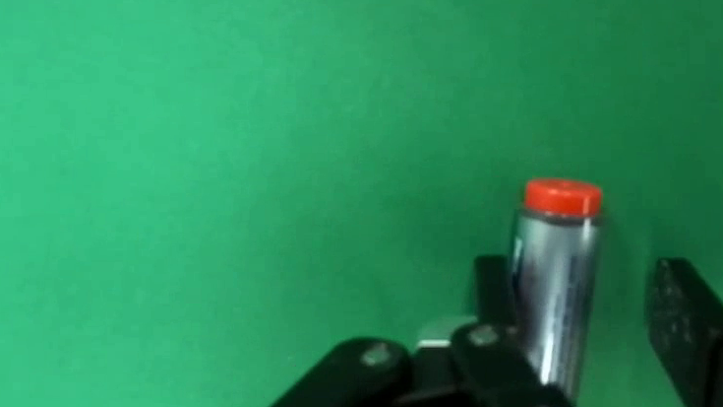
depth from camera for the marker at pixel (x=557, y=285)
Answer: The depth is 15.7 centimeters.
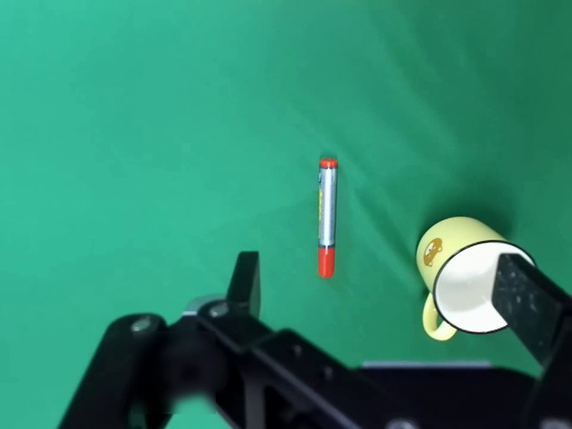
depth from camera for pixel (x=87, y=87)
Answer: The depth is 42.4 centimeters.
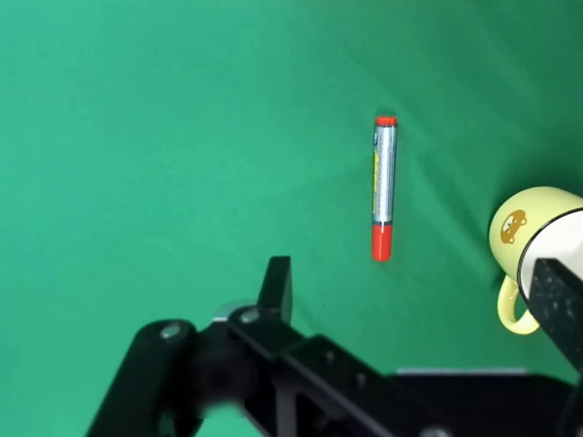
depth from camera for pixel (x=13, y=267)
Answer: The depth is 44.3 centimeters.
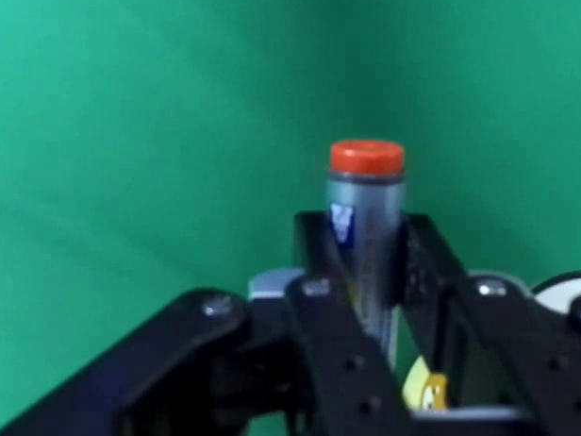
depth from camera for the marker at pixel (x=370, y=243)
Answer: The depth is 16.5 centimeters.
